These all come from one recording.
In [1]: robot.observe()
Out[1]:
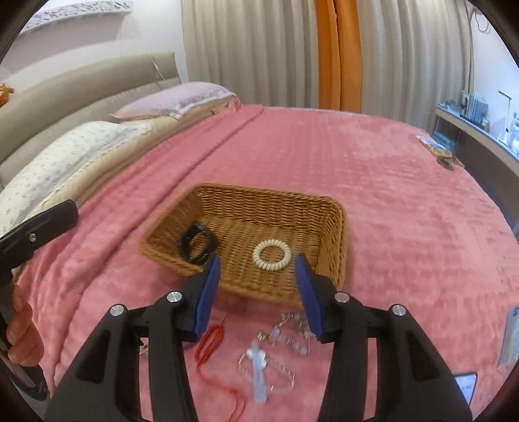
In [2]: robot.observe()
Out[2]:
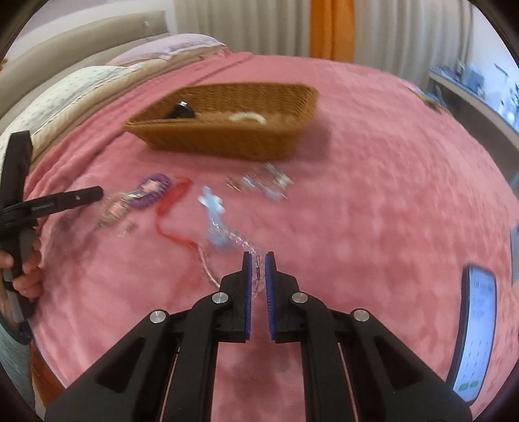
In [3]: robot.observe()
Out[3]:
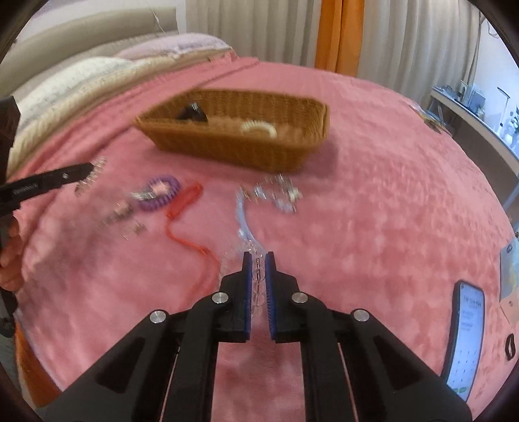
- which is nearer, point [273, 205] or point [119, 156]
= point [273, 205]
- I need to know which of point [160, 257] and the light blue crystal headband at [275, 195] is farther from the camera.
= light blue crystal headband at [275, 195]
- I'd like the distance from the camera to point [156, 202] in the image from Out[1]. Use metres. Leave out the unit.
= 0.432
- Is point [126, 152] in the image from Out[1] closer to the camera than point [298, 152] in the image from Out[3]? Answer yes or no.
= no
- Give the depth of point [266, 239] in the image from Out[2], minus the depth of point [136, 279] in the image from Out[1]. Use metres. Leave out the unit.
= -0.109
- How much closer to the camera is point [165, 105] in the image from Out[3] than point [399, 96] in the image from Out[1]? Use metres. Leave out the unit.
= 1.005
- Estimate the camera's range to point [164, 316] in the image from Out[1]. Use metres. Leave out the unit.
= 0.069
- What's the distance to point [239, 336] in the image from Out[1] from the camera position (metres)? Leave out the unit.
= 0.209
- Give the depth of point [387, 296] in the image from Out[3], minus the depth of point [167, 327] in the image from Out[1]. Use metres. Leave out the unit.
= 0.077
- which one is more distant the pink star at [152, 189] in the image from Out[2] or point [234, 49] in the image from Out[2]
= point [234, 49] in the image from Out[2]
